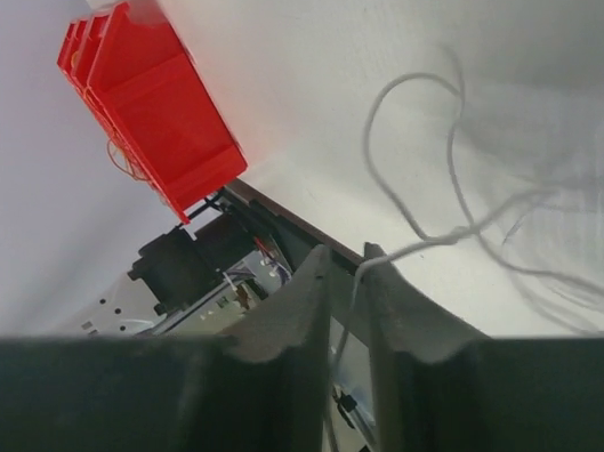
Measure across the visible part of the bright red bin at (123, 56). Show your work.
Physical size ≈ 20.3 cm
Edges: (94, 15), (212, 191)
Size in pixels = √((212 - 94)² + (191 - 15)²) = 212 px
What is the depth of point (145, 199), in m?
0.804
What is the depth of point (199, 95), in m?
0.389
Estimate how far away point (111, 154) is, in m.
0.745
